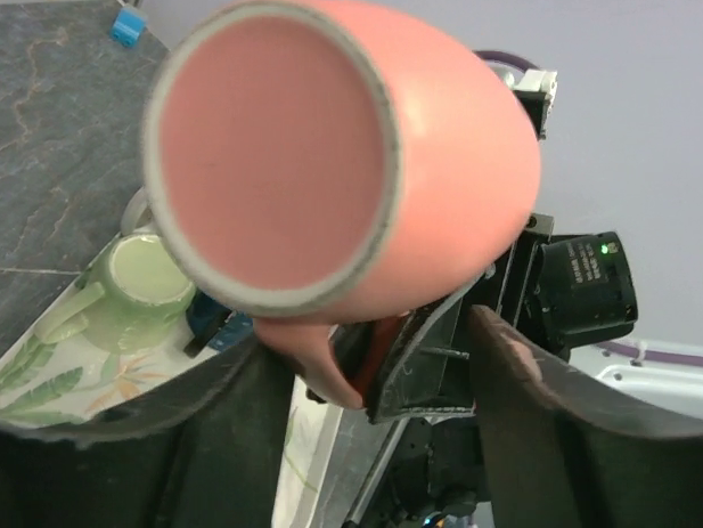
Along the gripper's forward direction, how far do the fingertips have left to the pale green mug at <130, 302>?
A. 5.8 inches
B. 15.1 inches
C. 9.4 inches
A

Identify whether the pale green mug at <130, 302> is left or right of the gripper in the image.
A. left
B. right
A

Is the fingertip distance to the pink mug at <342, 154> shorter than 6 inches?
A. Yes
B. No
A

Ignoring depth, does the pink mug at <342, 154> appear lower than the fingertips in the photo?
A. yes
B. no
B

